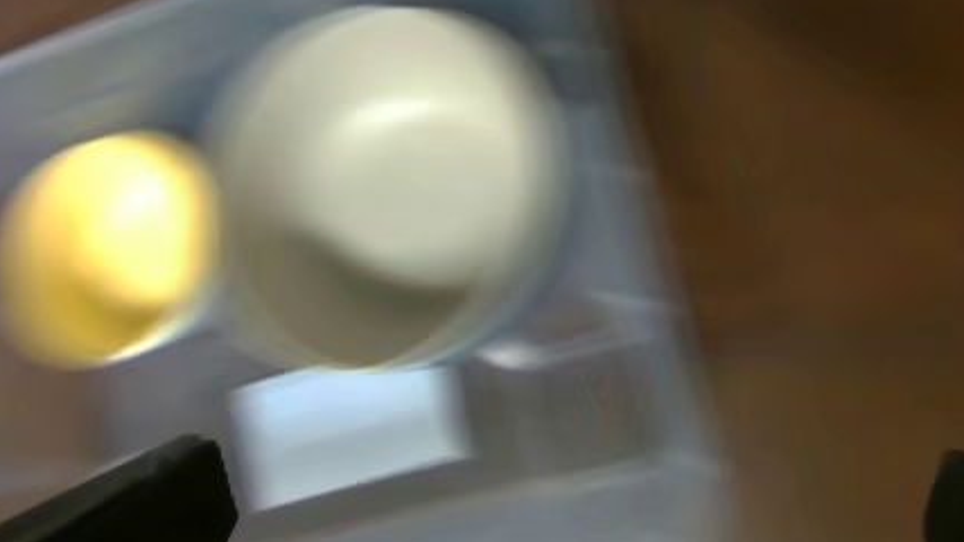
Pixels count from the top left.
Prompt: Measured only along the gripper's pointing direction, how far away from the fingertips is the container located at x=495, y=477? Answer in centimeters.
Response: 23.0 cm.

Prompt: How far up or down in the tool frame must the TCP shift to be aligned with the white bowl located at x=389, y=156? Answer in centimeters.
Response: 5.2 cm down.

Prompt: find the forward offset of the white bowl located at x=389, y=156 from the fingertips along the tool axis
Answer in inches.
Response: 11.8 in.

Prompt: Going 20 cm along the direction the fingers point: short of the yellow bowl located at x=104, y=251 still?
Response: Yes.

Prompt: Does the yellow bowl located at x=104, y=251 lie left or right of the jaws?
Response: Left.

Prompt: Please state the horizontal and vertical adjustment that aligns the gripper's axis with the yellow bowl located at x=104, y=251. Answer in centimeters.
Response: 27.1 cm to the left; 11.3 cm down.

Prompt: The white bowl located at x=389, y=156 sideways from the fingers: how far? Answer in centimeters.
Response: 9.7 cm to the left.

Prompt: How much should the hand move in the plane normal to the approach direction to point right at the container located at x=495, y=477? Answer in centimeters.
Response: 4.0 cm to the left; 20.8 cm down.

